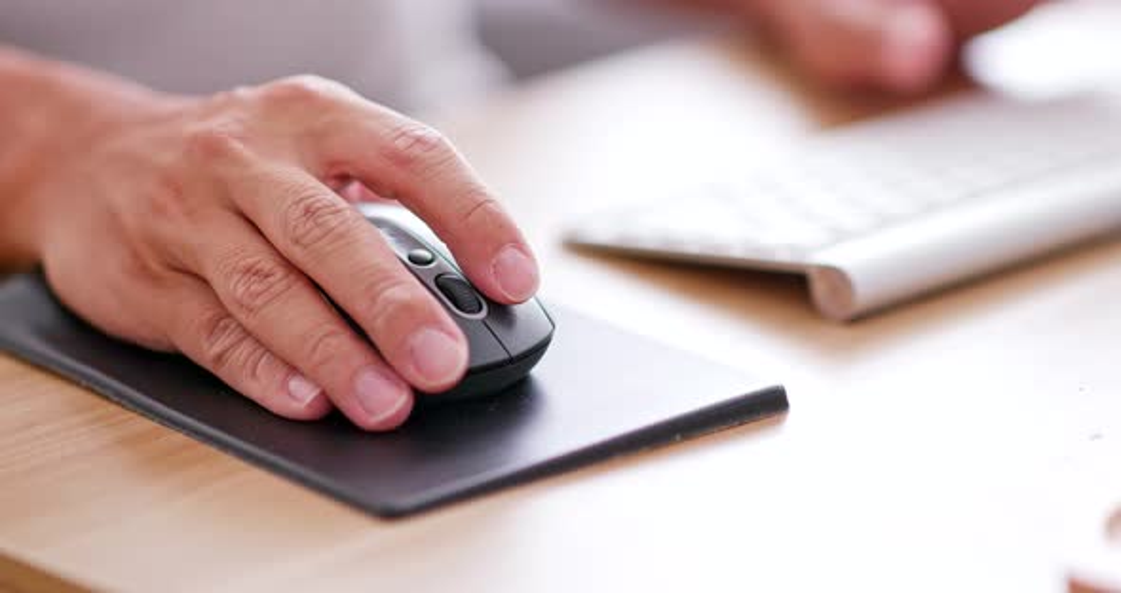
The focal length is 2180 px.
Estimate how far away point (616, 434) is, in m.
0.60
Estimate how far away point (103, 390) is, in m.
0.65
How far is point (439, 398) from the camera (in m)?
0.61
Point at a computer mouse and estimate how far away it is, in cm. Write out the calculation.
Pixel: (475, 316)
Opposite edges: (367, 213), (525, 377)
Size in pixels = √((525 - 367)² + (377 - 213)²) = 228 px
Actual size ≈ 6.5 cm
Distance = focal length · actual size / size in pixels = 2180 · 6.5 / 228 = 62.1 cm
